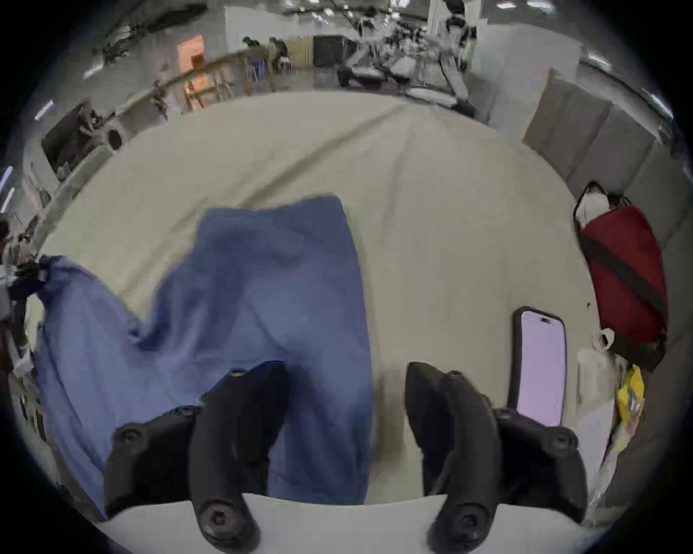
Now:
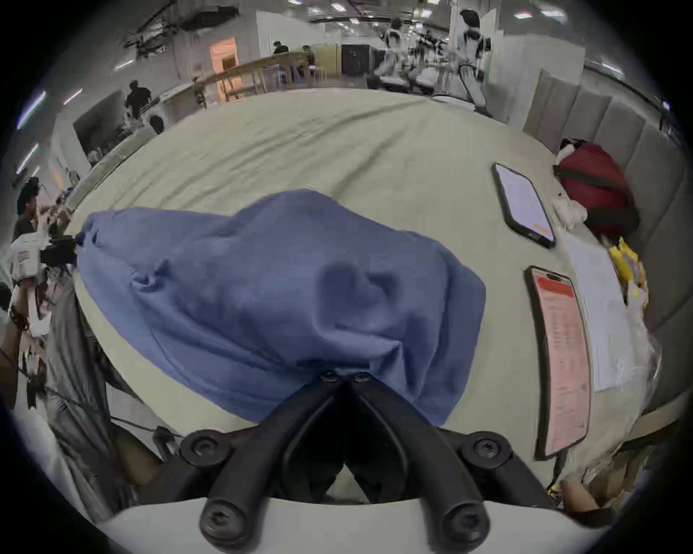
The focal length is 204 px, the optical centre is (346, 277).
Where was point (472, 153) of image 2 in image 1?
[480, 277]
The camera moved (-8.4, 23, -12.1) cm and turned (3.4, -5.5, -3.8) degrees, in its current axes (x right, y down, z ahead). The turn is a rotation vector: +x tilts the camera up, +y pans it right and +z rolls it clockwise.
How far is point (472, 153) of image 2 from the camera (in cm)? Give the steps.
Match in image 1: (480, 277)
Lens distortion: too large to triangulate
Depth ≈ 26.4 cm
